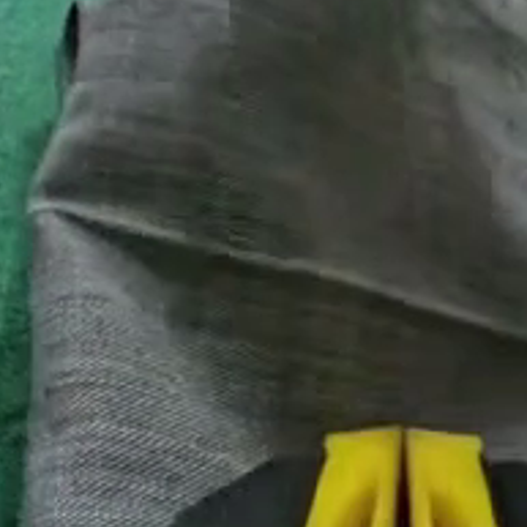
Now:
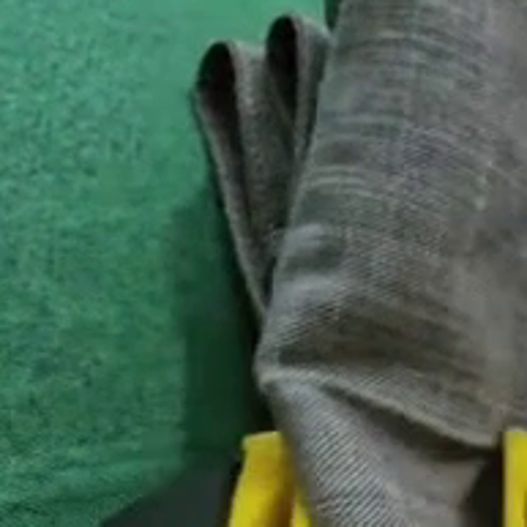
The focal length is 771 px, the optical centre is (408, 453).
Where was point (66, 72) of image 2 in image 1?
out of view
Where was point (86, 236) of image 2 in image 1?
out of view
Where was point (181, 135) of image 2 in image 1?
[41, 81]
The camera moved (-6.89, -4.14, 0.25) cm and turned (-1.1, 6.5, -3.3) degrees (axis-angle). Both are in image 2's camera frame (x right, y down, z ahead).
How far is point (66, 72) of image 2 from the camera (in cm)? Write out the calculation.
Match in image 1: out of view, so can't triangulate
Depth ≈ 17.3 cm
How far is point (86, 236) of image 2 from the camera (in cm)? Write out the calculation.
Match in image 1: out of view, so can't triangulate
Depth ≈ 15.8 cm
